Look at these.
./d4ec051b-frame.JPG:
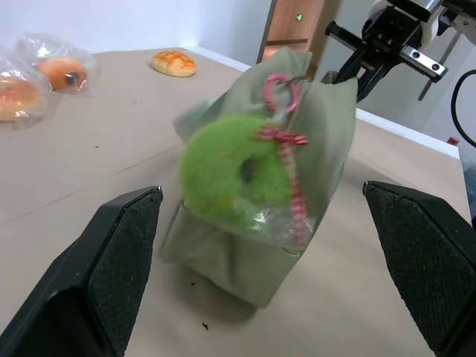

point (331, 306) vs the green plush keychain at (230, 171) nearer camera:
The green plush keychain at (230, 171).
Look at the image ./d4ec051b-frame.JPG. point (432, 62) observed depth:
27.0 cm.
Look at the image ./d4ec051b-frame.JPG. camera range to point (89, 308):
5.8 cm.
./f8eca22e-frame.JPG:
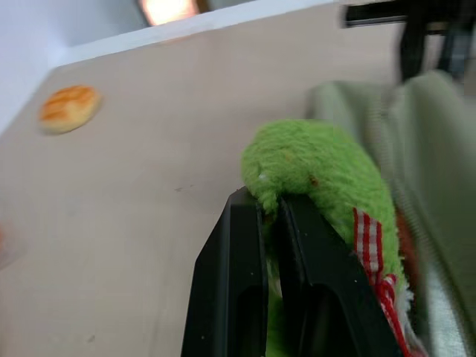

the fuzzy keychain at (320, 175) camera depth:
8.0 cm.
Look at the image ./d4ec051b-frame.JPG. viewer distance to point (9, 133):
33.8 cm.
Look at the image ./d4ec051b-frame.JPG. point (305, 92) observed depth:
16.0 cm.
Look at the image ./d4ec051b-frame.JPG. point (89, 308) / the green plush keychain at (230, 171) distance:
9.1 cm.
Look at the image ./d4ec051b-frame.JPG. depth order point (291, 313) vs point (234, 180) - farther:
Point (291, 313).
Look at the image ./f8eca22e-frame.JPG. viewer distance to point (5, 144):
48.4 cm.
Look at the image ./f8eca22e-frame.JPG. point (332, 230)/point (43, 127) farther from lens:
Point (43, 127).
